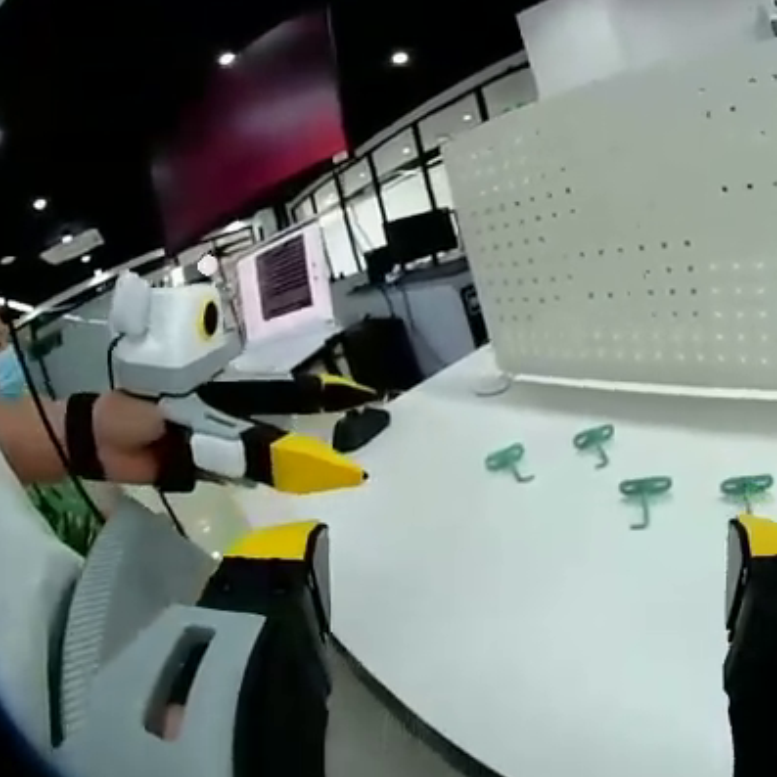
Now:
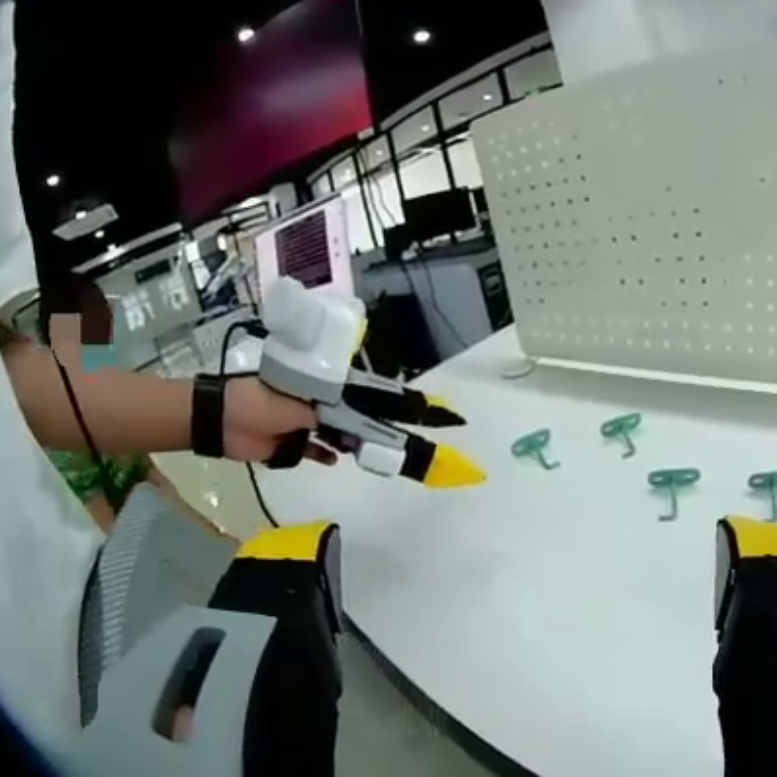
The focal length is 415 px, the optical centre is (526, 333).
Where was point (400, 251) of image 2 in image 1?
[383, 274]
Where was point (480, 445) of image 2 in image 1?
[453, 460]
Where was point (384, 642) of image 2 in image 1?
[363, 654]
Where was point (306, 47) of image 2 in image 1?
[282, 72]
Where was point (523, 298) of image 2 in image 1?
[496, 315]
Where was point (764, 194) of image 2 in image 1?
[728, 202]
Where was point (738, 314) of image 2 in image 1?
[708, 322]
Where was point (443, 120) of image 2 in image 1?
[423, 142]
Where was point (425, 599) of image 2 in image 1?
[403, 612]
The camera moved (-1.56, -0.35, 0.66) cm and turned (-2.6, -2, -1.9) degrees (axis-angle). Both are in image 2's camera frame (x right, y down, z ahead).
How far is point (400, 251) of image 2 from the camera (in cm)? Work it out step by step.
Same point in image 1: (383, 274)
Lens distortion: too large to triangulate
Depth by eye ≈ 293.0 cm
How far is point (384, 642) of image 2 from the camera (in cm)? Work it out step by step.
Same point in image 1: (363, 654)
Lens distortion: too large to triangulate
Depth by eye ≈ 22.0 cm
